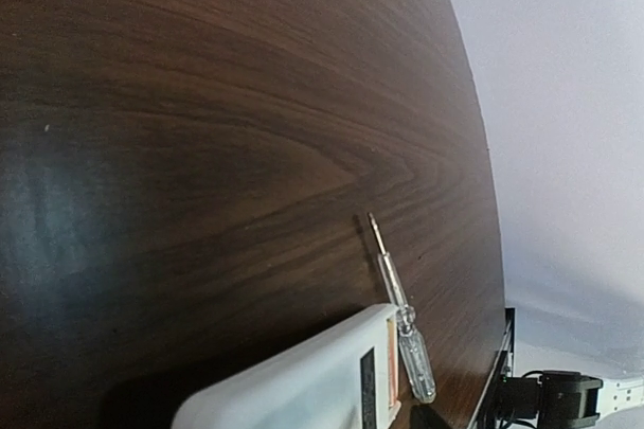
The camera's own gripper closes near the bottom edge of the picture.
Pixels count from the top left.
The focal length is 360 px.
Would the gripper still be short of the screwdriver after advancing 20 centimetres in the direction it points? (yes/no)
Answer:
No.
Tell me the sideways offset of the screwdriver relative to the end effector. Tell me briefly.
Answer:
Should be 5.4 centimetres right.
